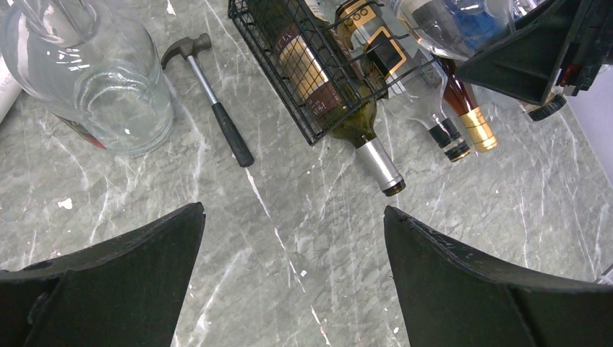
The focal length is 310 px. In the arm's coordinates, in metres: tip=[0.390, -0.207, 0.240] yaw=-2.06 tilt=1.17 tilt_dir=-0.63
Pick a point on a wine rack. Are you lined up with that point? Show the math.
Wine rack: at (335, 71)
Where the gripper would land if it went straight down: (240, 238)
Offset right in the picture ≈ 0.080 m
Offset up in the picture ≈ 0.175 m
Picture right, in the arm's axes = (cos(yaw), sin(yaw)) = (cos(-2.06), sin(-2.06)) = (-0.470, -0.883)
Picture up, in the arm's axes = (-sin(yaw), cos(yaw)) = (0.883, -0.470)
Move = offset right * picture right + offset up * picture up = 0.080 * (-0.470, -0.883) + 0.175 * (0.883, -0.470) = (0.117, -0.153) m
New position = tip + move = (0.390, -0.207) + (0.117, -0.153) = (0.507, -0.360) m
Length of the move = sqrt(0.117^2 + (-0.153)^2) = 0.193 m
Lined up (within 0.02 m)? 0.193 >= 0.02, so no
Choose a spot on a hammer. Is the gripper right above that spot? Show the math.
Hammer: at (188, 46)
Where the gripper would land if it went straight down: (240, 238)
Offset right in the picture ≈ -0.077 m
Offset up in the picture ≈ 0.215 m
Picture right, in the arm's axes = (cos(yaw), sin(yaw)) = (cos(-2.06), sin(-2.06)) = (-0.470, -0.883)
Picture up, in the arm's axes = (-sin(yaw), cos(yaw)) = (0.883, -0.470)
Move = offset right * picture right + offset up * picture up = -0.077 * (-0.470, -0.883) + 0.215 * (0.883, -0.470) = (0.226, -0.033) m
New position = tip + move = (0.390, -0.207) + (0.226, -0.033) = (0.616, -0.240) m
Length of the move = sqrt(0.226^2 + (-0.033)^2) = 0.228 m
Lined up (within 0.02 m)? 0.228 >= 0.02, so no
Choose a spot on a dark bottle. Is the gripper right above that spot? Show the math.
Dark bottle: at (458, 95)
Where the gripper would land if it went straight down: (240, 238)
Offset right in the picture ≈ 0.283 m
Offset up in the picture ≈ 0.200 m
Picture right, in the arm's axes = (cos(yaw), sin(yaw)) = (cos(-2.06), sin(-2.06)) = (-0.470, -0.883)
Picture up, in the arm's axes = (-sin(yaw), cos(yaw)) = (0.883, -0.470)
Move = offset right * picture right + offset up * picture up = 0.283 * (-0.470, -0.883) + 0.200 * (0.883, -0.470) = (0.044, -0.344) m
New position = tip + move = (0.390, -0.207) + (0.044, -0.344) = (0.434, -0.551) m
Length of the move = sqrt(0.044^2 + (-0.344)^2) = 0.347 m
Lined up (within 0.02 m)? 0.347 >= 0.02, so no
